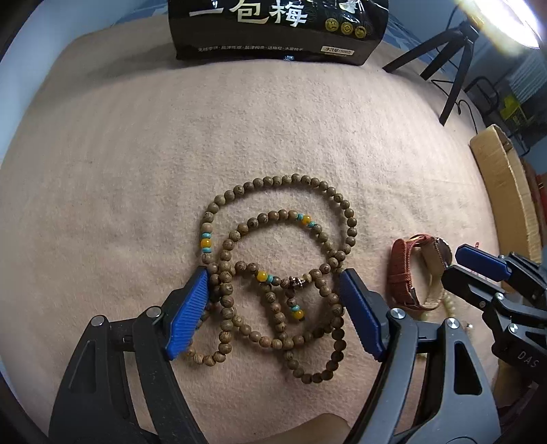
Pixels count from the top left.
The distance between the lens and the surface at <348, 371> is 4 inches.
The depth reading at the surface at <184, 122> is 5 inches.
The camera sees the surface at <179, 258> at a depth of 4 inches.
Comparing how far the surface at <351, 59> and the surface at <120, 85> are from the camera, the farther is the surface at <351, 59>.
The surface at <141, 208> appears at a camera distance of 5 inches.
